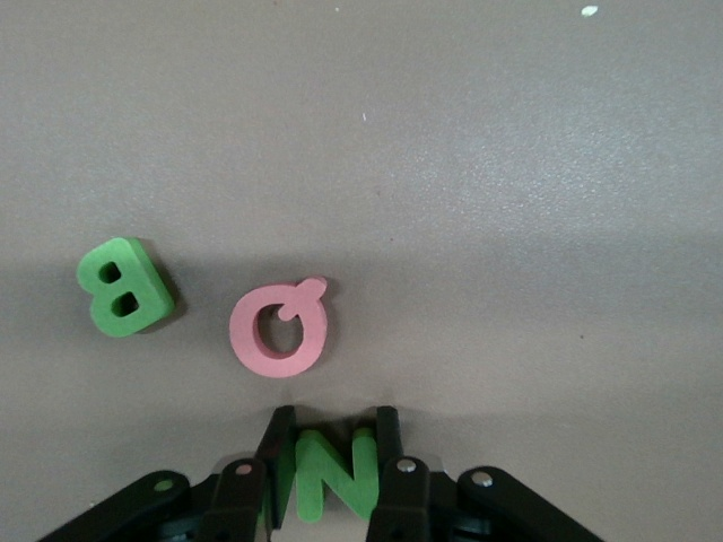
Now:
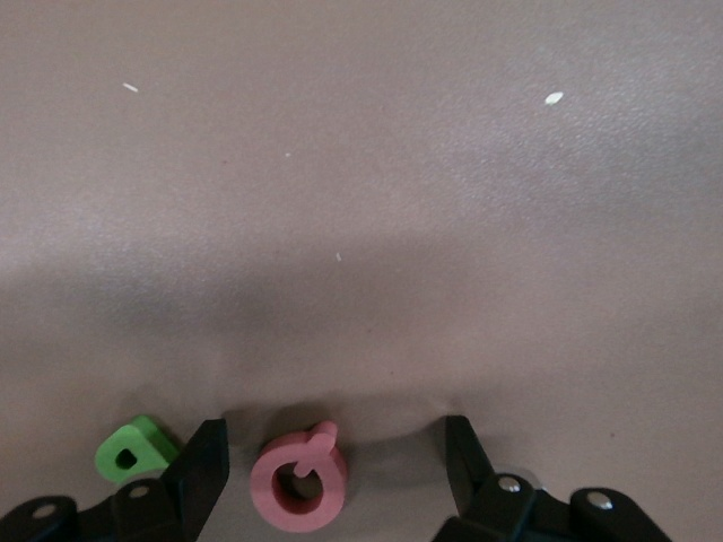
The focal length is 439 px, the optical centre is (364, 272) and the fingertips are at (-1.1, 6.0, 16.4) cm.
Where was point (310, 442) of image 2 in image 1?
[300, 286]
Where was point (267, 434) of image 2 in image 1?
[253, 282]
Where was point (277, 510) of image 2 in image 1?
[253, 351]
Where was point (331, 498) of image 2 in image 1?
[309, 346]
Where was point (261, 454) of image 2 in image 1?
[247, 293]
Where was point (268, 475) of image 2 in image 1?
[251, 314]
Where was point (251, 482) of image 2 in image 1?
[231, 319]
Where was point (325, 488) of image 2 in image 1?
[305, 336]
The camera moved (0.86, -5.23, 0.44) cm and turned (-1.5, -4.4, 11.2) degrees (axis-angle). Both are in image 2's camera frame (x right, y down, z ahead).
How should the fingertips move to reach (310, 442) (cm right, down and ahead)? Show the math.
Match in image 1: (300, 286)
Lens distortion: small
Without the rotation = (300, 286) rotated by (1.5, 4.4, -11.2) degrees = (337, 283)
Shift in y = 283 - 442 = -159 px
Pixels from centre = 283 - 272 = 11 px
Depth = (focal length · move down - pixels from centre · move ahead) / shift = (439 · (-5.23) - 11 · 0.44) / (-159) = (-2295.97 - 4.84) / (-159) = -2300.81 / (-159) = 14.5 cm
Right of the camera = (x - centre x) · depth / focal length = (310 - 364) · 14.5 / 439 = -1.8 cm
Down from the camera = (y - centre y) · depth / focal length = (442 - 272) · 14.5 / 439 = 5.6 cm
From the fingertips = (right, down, depth) - fingertips = (-1.8, 5.6, 14.5) - (-1.1, 6.0, 16.4) = (-0.7, -0.4, -1.9) cm
Is that point where the fingertips would close? yes
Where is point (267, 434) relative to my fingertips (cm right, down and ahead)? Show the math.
Match in image 1: (253, 282)
Lens distortion: small
Without the rotation = (253, 282) rotated by (1.5, 4.4, -11.2) degrees = (291, 288)
Shift in y = 288 - 434 = -146 px
Pixels from centre = 288 - 272 = 16 px
Depth = (focal length · move down - pixels from centre · move ahead) / shift = (439 · (-5.23) - 16 · 0.44) / (-146) = (-2295.97 - 7.04) / (-146) = -2303.01 / (-146) = 15.8 cm
Right of the camera = (x - centre x) · depth / focal length = (267 - 364) · 15.8 / 439 = -3.5 cm
Down from the camera = (y - centre y) · depth / focal length = (434 - 272) · 15.8 / 439 = 5.8 cm
From the fingertips = (right, down, depth) - fingertips = (-3.5, 5.8, 15.8) - (-1.1, 6.0, 16.4) = (-2.4, -0.2, -0.6) cm
Is that point where the fingertips would close? maybe
